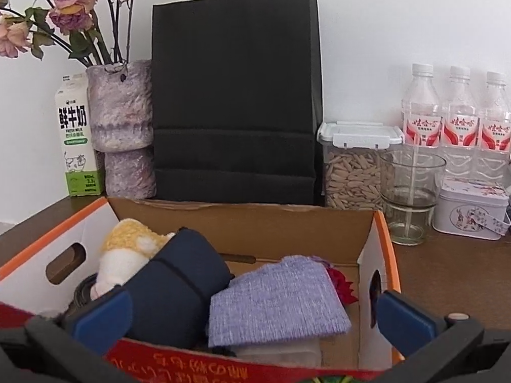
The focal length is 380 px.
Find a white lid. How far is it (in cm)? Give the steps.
Position in the image: (349, 133)
Opposite edges: (317, 133), (402, 136)
Size in the image = √((402 - 317)² + (136 - 133)²) = 85 px
Actual size ≈ 11.8 cm
Distance from the camera = focal length × actual size / size in the image = 380 × 11.8 / 85 = 52.8 cm
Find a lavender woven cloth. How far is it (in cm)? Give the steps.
Position in the image: (286, 300)
Opposite edges: (210, 308), (335, 292)
Size in the image = √((335 - 210)² + (308 - 292)²) = 126 px
Actual size ≈ 9.6 cm
Distance from the camera = focal length × actual size / size in the image = 380 × 9.6 / 126 = 29.0 cm
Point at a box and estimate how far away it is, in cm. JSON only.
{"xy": [84, 163], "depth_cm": 65.7}
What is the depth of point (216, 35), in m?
0.501
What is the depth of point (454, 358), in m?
0.068
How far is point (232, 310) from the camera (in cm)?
26.8
